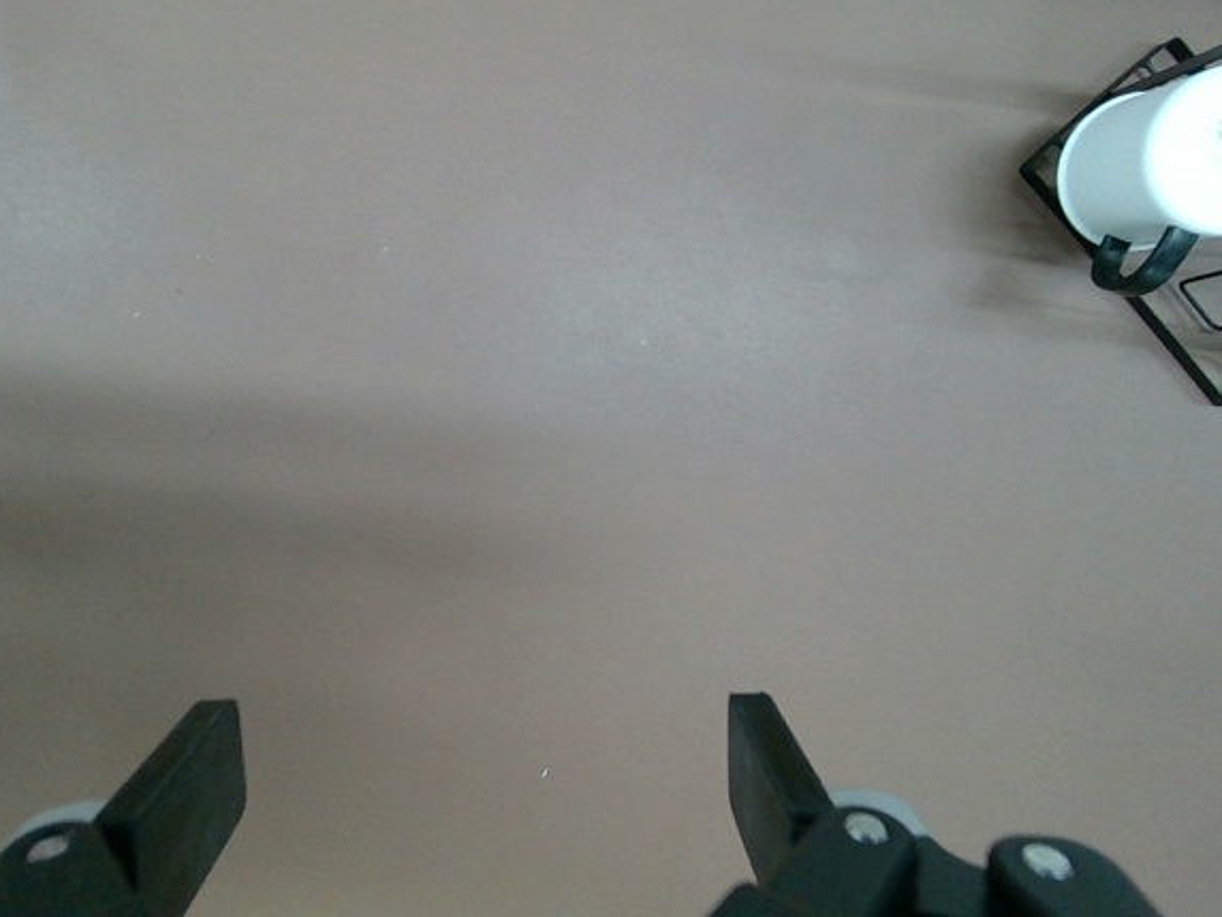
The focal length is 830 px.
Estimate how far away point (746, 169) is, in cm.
57.7
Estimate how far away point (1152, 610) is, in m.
0.592
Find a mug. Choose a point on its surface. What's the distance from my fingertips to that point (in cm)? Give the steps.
Where the fingertips would meet: pixel (489, 708), depth ≈ 16.4 cm
Mug: pixel (1139, 174), depth ≈ 44.2 cm
Forward = object depth − fingertip depth = 44.2 − 16.4 = 27.8 cm
Right of the fingertips ≈ 33.3 cm
Down from the fingertips ≈ -18.6 cm
Straight-line distance = √(forward² + right² + down²) = √(27.8² + 33.3² + (-18.6)²) = 47.2 cm
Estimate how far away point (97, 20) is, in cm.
58.0
